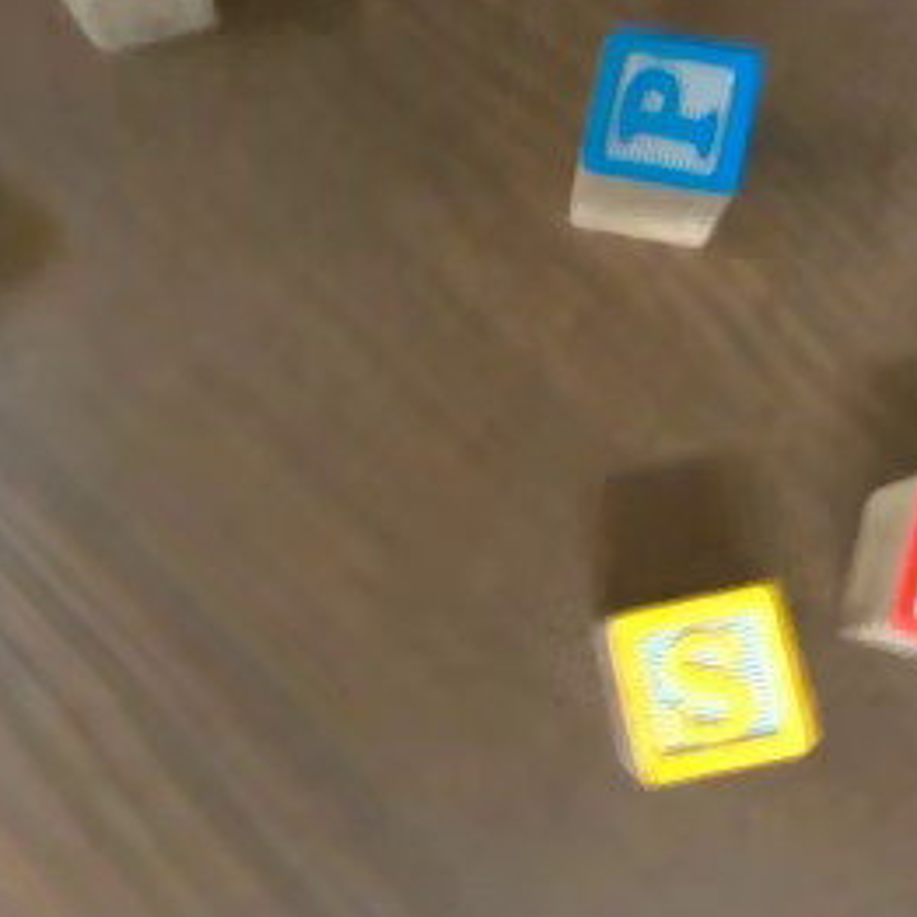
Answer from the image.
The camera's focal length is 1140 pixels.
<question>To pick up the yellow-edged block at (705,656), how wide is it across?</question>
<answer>Approximately 0.033 m.</answer>
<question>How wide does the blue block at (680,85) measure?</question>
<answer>Approximately 0.030 m.</answer>
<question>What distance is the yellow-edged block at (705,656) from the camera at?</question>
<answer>Approximately 0.204 m.</answer>
